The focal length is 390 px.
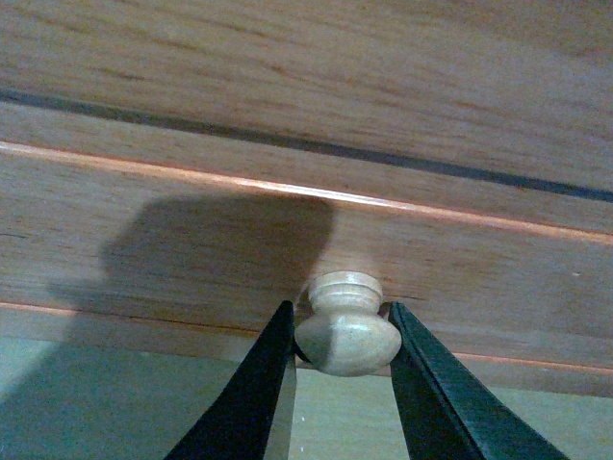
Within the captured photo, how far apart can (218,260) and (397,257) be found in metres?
0.039

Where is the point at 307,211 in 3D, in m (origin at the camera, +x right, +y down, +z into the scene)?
(0.000, -0.003, 0.070)

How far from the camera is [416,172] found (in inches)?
2.52

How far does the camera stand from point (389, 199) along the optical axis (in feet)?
0.226

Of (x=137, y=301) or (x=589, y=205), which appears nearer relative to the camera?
(x=589, y=205)

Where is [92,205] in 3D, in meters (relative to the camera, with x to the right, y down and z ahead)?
(-0.039, -0.004, 0.070)

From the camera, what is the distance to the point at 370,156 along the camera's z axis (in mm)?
62

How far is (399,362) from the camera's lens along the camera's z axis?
0.270 feet

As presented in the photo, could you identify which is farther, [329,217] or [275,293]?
[275,293]

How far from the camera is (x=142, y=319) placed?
0.114 metres

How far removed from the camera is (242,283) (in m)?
0.092

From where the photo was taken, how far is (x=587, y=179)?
65 millimetres

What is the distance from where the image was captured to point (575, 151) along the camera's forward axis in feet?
0.200

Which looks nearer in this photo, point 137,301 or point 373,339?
point 373,339

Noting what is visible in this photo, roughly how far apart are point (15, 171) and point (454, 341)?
116 mm

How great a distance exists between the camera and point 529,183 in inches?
2.58

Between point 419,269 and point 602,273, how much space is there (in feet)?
0.134

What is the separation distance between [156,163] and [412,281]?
0.060 metres

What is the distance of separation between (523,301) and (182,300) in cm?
8.8

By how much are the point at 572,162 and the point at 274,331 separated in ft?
0.200

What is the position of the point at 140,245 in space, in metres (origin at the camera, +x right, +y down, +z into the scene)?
(-0.035, 0.003, 0.080)
